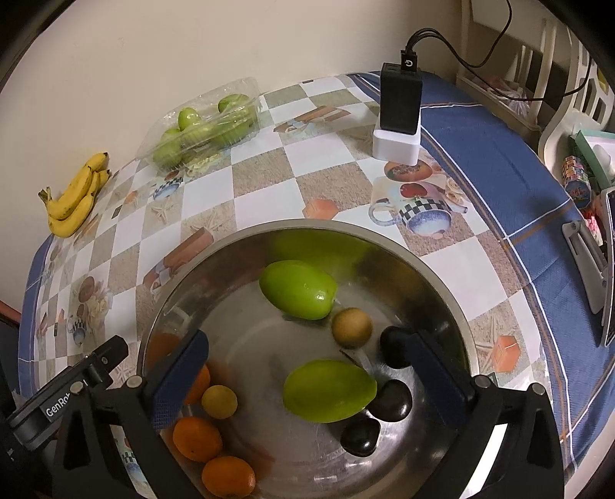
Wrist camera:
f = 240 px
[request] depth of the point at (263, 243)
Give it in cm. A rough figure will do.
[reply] 17 cm
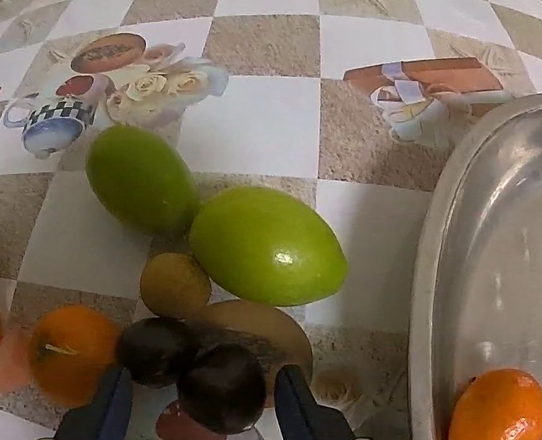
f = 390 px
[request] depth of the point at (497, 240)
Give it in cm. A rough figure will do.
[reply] 15 cm
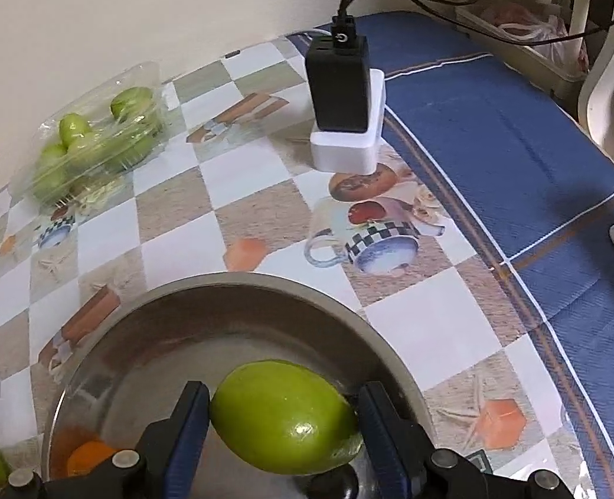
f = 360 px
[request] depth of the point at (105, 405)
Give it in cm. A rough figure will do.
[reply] 20 cm
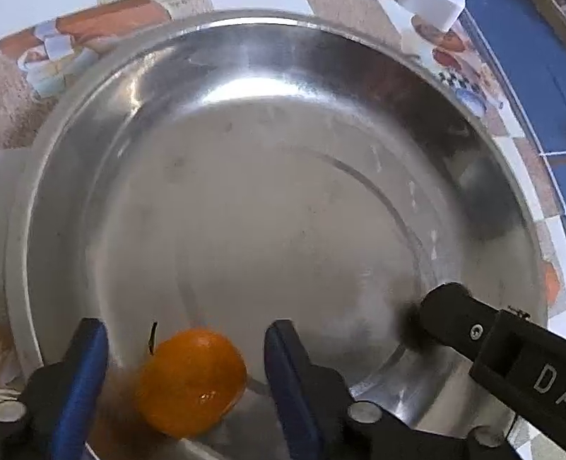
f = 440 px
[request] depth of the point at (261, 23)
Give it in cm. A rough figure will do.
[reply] 19 cm
